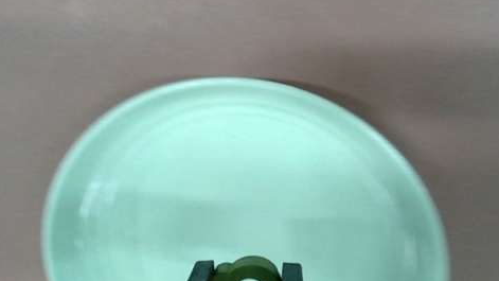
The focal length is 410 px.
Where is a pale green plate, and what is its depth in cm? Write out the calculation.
Position in the image: (220, 170)
Edges: (48, 198), (435, 212)
Span in the image = sqrt((435 - 48)^2 + (212 - 198)^2) = 387 px
Actual span ≈ 18.2 cm
Distance from the camera = focal length * actual span / span in the image = 410 * 18.2 / 387 = 19.3 cm
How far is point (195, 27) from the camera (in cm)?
19.7
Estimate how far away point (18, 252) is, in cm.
24.3
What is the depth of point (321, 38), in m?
0.193
